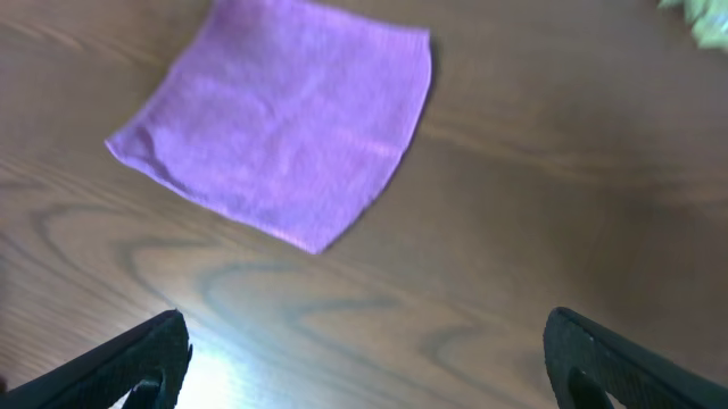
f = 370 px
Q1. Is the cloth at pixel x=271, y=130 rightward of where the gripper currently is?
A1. no

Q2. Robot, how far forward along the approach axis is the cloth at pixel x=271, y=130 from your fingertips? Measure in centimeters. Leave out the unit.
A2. 35.0

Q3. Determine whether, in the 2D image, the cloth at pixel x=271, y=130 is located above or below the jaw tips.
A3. above

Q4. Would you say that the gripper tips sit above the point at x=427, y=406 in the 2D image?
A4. yes

